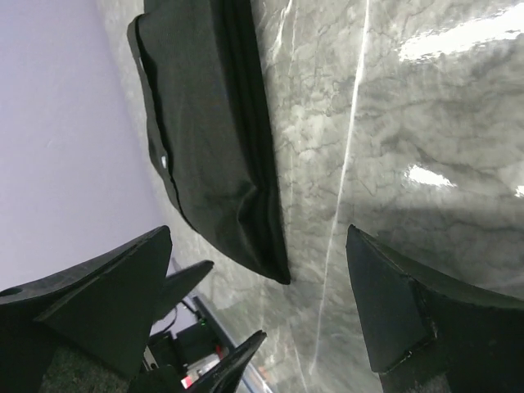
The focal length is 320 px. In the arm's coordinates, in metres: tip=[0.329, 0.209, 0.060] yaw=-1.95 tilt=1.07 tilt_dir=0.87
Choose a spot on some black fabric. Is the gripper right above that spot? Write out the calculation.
Black fabric: at (195, 51)
Where the gripper would land: (337, 205)
Gap right in the image ≈ -0.108 m
Gap up in the image ≈ 0.063 m
Image right, in the arm's axes = (cos(yaw), sin(yaw)) = (cos(-1.95), sin(-1.95)) = (-0.370, -0.929)
Image up, in the arm's axes = (-sin(yaw), cos(yaw)) = (0.929, -0.370)
Move = gap right × image right + gap up × image up = -0.108 × (-0.370, -0.929) + 0.063 × (0.929, -0.370) = (0.098, 0.077) m
New position = tip + move = (0.329, 0.209) + (0.098, 0.077) = (0.427, 0.286) m
Length of the move = √(0.098² + 0.077²) = 0.125 m
Lined up (within 0.02 m)? 0.125 ≥ 0.02, so no
